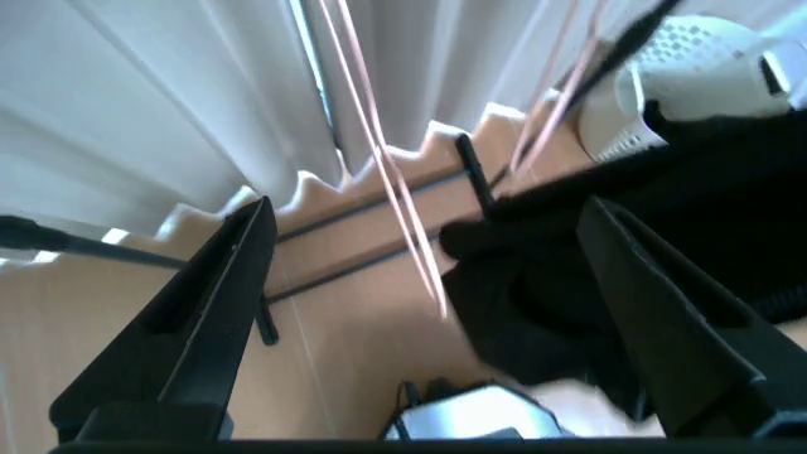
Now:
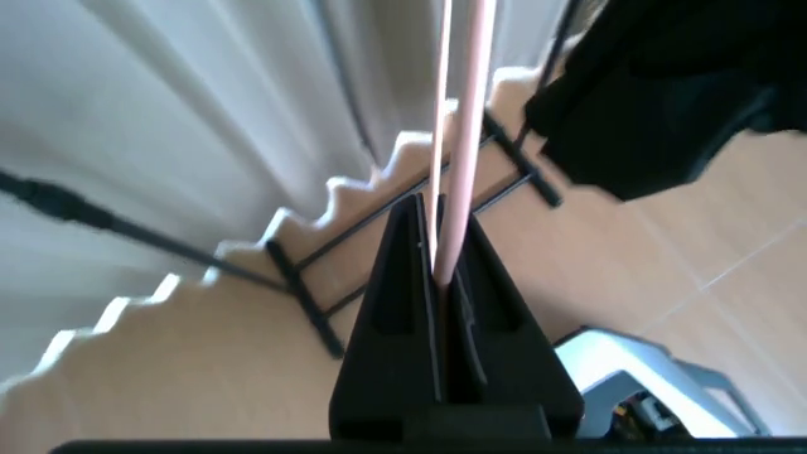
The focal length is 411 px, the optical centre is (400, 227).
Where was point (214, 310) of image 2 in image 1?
[159, 270]
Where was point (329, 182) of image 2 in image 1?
[300, 173]
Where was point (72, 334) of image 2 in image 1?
[5, 260]
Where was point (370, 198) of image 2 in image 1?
[337, 199]
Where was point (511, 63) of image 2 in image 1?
[503, 103]
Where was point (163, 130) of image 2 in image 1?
[136, 122]
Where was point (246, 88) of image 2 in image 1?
[229, 97]
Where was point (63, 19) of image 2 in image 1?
[46, 31]
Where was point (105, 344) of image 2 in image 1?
[42, 275]
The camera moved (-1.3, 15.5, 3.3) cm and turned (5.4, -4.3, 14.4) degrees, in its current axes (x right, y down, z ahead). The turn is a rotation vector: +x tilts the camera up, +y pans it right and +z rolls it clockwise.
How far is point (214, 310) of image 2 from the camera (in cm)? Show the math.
In image 1: (159, 270)
Lens distortion: small
Without the rotation = (159, 270) rotated by (-5.4, 4.3, -14.4) degrees = (216, 361)
Parallax in y = 361 − 310 = 51 px
Pixels from centre = 361 − 227 = 134 px
Depth = (focal length × move down − pixels from centre × move ahead) ÷ parallax = (411 × 15.5 − 134 × 3.3) ÷ 51 = (6370.5 − 442.2) ÷ 51 = 5928.3 ÷ 51 = 116.2 cm
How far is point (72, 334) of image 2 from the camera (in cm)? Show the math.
In image 1: (5, 260)
Lens distortion: small
Without the rotation = (5, 260) rotated by (-5.4, 4.3, -14.4) degrees = (76, 386)
Parallax in y = 386 − 334 = 52 px
Pixels from centre = 386 − 227 = 159 px
Depth = (focal length × move down − pixels from centre × move ahead) ÷ parallax = (411 × 15.5 − 159 × 3.3) ÷ 52 = (6370.5 − 524.7) ÷ 52 = 5845.8 ÷ 52 = 112.4 cm
